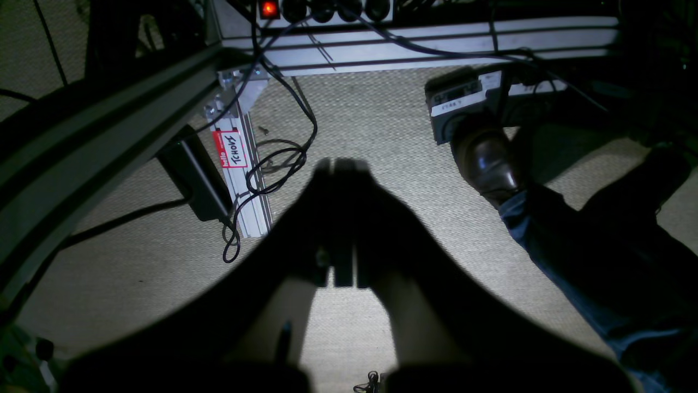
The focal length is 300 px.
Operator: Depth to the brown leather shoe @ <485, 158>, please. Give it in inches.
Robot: I'd estimate 19.7 in.
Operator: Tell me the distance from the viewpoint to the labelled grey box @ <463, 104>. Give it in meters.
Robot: The depth is 0.539 m.
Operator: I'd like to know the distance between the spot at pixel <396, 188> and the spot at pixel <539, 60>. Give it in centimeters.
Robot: 34.9 cm
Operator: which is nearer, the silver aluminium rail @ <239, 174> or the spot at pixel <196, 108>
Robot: That would be the spot at pixel <196, 108>.
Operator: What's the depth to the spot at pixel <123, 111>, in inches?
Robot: Looks like 9.6 in.
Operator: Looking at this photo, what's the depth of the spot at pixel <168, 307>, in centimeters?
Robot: It's 90.0 cm away.
